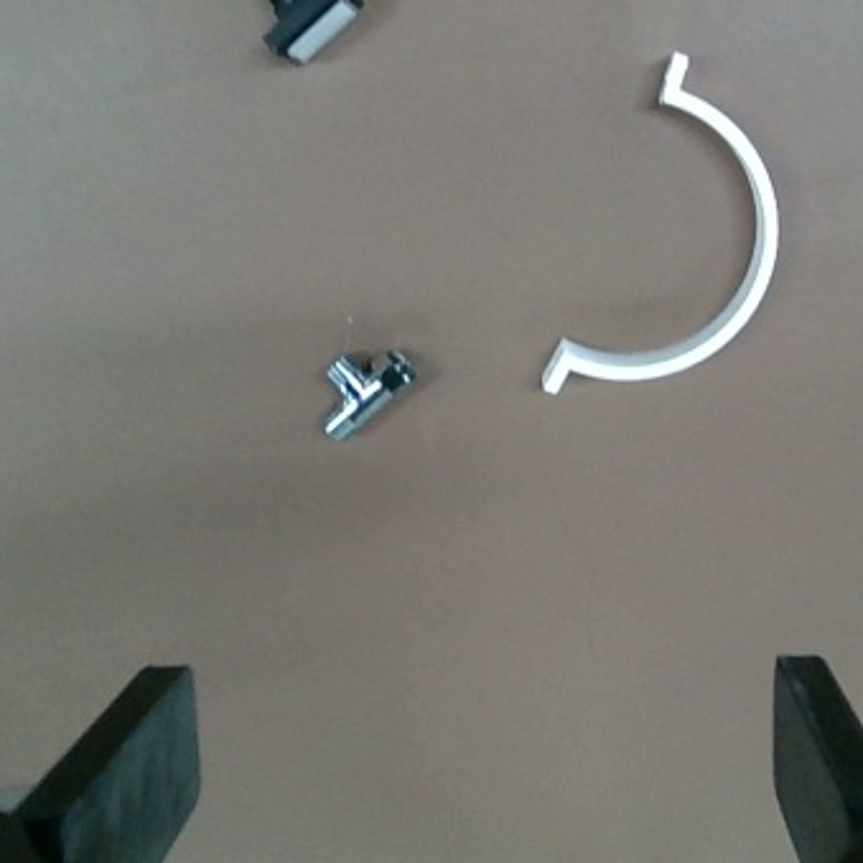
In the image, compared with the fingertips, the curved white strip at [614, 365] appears higher.
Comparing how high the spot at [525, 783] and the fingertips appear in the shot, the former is lower.
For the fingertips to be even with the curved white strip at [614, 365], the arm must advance 38.8 cm.
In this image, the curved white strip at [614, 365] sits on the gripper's right.
